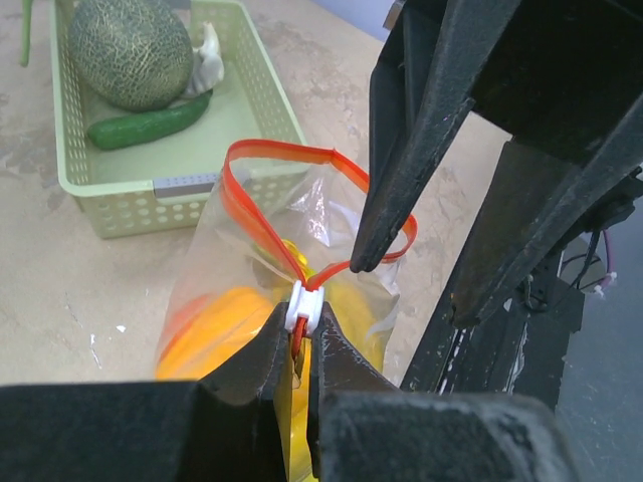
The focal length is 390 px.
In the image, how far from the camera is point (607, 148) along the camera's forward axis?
8.6 centimetres

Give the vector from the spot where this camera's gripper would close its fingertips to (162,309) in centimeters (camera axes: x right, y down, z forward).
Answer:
(-13.7, 3.3, 19.5)

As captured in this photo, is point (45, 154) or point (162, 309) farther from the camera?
point (45, 154)

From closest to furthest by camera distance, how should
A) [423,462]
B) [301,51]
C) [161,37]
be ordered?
1. [423,462]
2. [161,37]
3. [301,51]

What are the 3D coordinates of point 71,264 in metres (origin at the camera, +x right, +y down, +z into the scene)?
(-0.226, 0.018, 0.344)

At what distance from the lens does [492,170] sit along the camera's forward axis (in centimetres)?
57.2

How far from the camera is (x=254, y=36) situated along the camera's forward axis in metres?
0.455

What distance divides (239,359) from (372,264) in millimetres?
40

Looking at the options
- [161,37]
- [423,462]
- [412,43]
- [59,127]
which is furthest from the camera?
[161,37]

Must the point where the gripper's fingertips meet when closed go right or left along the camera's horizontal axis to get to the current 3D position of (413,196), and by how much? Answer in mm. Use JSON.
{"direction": "right", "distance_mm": 29}

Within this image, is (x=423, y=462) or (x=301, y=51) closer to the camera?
(x=423, y=462)

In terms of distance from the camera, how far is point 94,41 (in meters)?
0.362

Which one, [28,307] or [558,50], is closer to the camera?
[558,50]

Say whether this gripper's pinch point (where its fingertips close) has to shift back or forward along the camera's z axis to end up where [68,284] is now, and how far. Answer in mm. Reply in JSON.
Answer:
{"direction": "forward", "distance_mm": 186}

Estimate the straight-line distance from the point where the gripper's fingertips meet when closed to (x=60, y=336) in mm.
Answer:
267

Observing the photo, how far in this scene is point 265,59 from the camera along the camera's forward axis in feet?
1.430

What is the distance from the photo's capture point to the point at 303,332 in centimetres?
11.7

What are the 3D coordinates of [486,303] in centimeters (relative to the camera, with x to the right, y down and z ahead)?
(4.1, 1.5, 9.9)

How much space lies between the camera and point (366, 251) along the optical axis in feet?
0.329

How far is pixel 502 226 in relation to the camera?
0.343 feet

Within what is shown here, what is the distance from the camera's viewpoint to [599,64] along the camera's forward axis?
3.96 inches

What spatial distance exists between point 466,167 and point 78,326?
0.504 meters

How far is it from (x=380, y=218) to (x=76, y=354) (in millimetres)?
313

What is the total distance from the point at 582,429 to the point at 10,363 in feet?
1.652

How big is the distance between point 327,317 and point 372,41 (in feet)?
2.222

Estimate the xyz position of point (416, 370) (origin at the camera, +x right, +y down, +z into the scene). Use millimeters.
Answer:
(87, 121, 376)

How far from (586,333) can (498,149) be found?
0.301 metres
